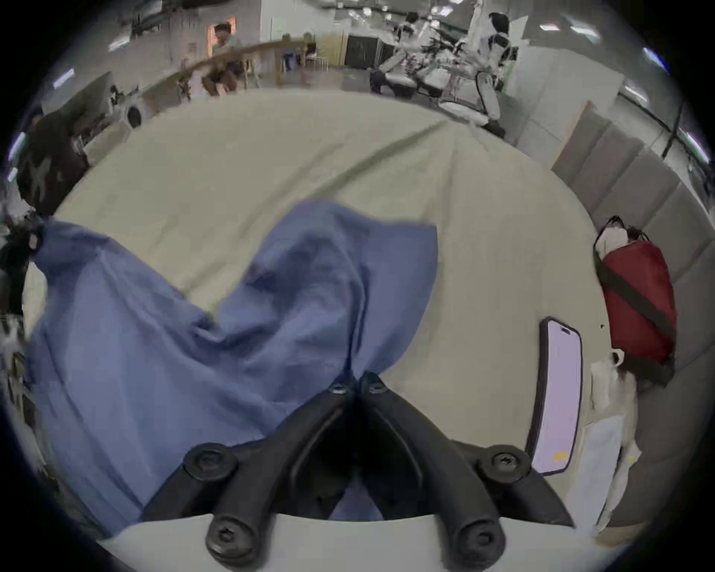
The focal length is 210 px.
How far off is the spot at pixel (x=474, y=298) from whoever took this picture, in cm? About 16.7 centimeters
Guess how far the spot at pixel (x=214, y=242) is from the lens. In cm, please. About 16.1 centimeters
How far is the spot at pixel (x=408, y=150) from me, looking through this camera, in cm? About 28.6 centimeters
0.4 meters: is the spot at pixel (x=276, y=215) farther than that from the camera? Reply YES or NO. NO
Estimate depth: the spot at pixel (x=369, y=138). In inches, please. About 11.4 inches
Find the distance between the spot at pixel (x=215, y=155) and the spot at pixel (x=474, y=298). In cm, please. About 39.2 centimeters
